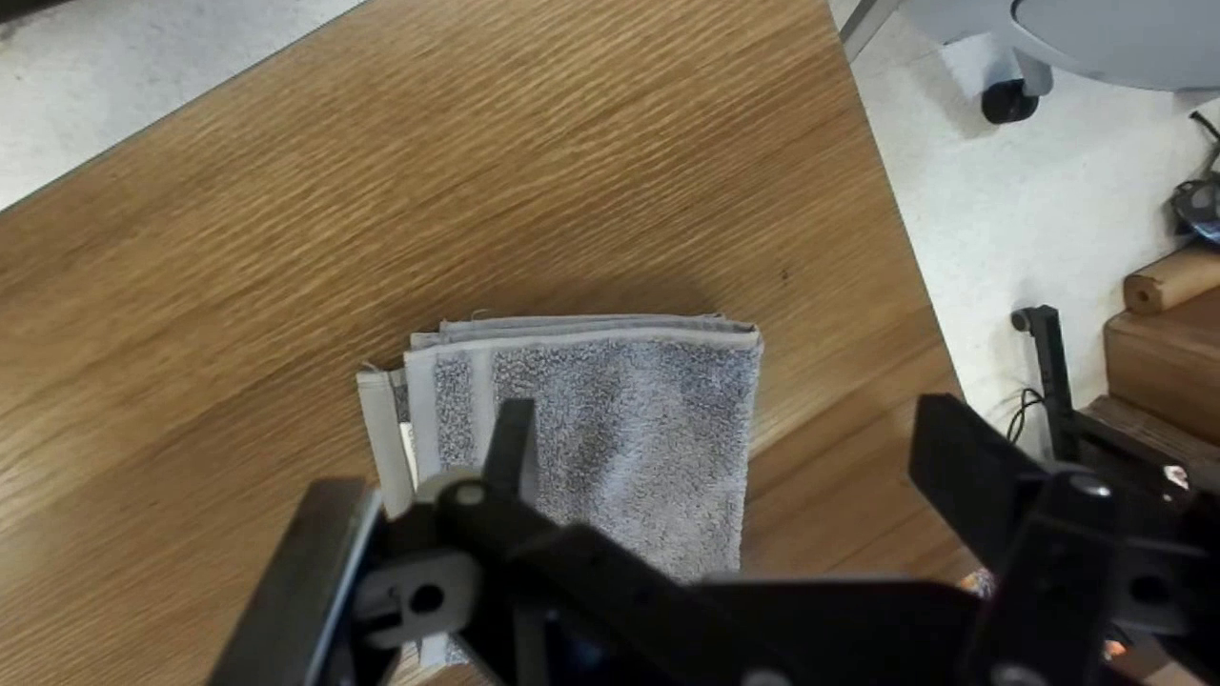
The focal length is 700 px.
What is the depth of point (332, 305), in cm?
30.7
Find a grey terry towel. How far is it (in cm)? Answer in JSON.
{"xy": [637, 382], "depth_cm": 33.1}
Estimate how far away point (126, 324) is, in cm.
29.1
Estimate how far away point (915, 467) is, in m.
0.163
